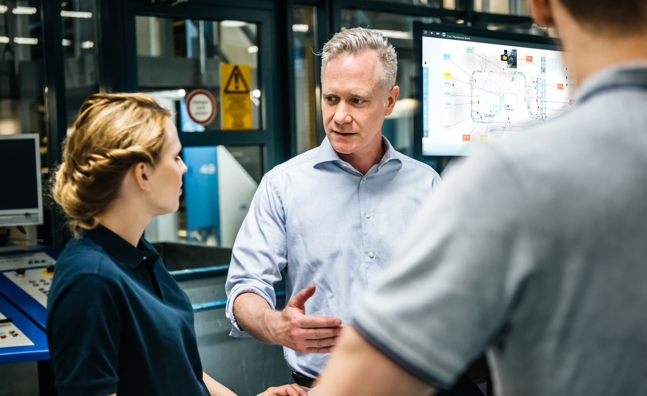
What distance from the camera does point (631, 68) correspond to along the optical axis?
47 cm

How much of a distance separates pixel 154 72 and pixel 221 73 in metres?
0.41

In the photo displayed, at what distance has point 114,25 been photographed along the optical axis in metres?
3.29

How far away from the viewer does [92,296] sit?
1.19 m

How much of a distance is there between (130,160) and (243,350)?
2.55m

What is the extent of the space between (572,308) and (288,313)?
1021 millimetres

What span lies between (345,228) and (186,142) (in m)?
1.90

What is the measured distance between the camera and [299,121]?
154 inches

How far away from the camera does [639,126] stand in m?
0.45

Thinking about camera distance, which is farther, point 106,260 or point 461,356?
point 106,260

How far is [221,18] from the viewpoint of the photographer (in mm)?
3606

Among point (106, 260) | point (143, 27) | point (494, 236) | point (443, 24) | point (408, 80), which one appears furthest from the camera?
point (408, 80)

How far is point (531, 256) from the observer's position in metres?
0.43

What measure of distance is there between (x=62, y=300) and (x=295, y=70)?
293 cm

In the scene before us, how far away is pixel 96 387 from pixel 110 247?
1.01ft

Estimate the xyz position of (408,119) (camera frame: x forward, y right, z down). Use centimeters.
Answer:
(436, 61, -57)

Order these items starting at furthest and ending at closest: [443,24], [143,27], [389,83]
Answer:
1. [143,27]
2. [443,24]
3. [389,83]

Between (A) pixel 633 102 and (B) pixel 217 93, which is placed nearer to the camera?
(A) pixel 633 102

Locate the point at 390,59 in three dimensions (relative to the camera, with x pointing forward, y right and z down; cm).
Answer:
(202, 22, -46)

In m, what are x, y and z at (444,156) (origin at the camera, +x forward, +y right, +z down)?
(2.56, 0.51, -0.18)

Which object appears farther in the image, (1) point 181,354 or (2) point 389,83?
(2) point 389,83

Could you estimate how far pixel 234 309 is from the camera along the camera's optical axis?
1.70 m

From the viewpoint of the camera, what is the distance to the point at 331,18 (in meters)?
3.92
